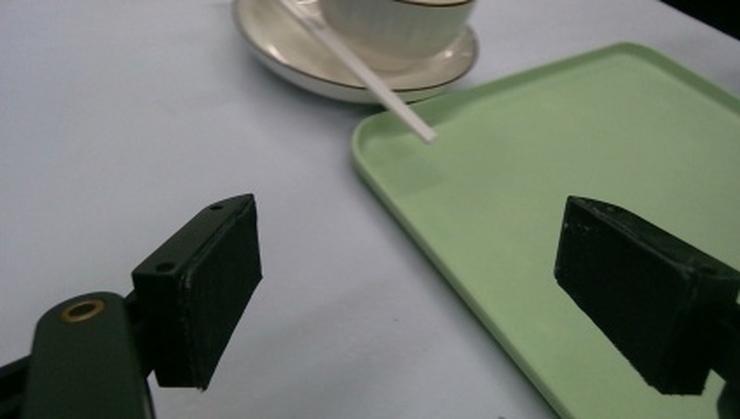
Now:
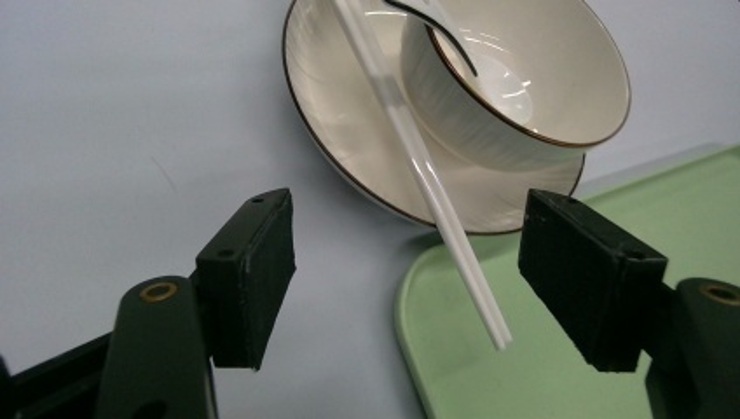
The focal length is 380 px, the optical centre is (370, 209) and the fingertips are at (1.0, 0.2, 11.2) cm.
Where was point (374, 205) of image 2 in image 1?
[324, 109]
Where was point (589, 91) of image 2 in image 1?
out of view
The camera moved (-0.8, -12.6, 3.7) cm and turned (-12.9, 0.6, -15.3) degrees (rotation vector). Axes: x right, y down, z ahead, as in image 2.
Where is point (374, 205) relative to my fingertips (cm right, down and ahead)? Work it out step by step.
Same point in image 1: (324, 109)
Lens distortion: small
Corrected for the turn = (324, 109) rotated by (12.9, -0.6, 15.3) degrees = (358, 0)
Disparity in y = 0 - 205 = -205 px
Pixels from centre = 0 - 209 = -209 px
Depth = (focal length * move down - pixels from centre * move ahead) / disparity = (380 * (-12.6) - (-209) * 3.7) / (-205) = (-4788 - (-773.3)) / (-205) = -4014.7 / (-205) = 19.6 cm
Right of the camera = (x - centre x) * depth / focal length = (374 - 370) * 19.6 / 380 = 0.2 cm
Down from the camera = (y - centre y) * depth / focal length = (205 - 209) * 19.6 / 380 = -0.2 cm
From the fingertips = (right, down, depth) - fingertips = (0.2, -0.2, 19.6) - (1.0, 0.2, 11.2) = (-0.8, -0.4, 8.4) cm
Between the fingers? no
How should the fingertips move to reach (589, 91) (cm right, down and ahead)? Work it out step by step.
Same point in image 1: out of view, so can't triangulate
Depth: about 20.1 cm
Right of the camera = (x - centre x) * depth / focal length = (589 - 370) * 20.1 / 380 = 11.6 cm
Down from the camera = (y - centre y) * depth / focal length = (91 - 209) * 20.1 / 380 = -6.2 cm
From the fingertips = (right, down, depth) - fingertips = (11.6, -6.2, 20.1) - (1.0, 0.2, 11.2) = (10.6, -6.4, 8.9) cm
Between the fingers? no
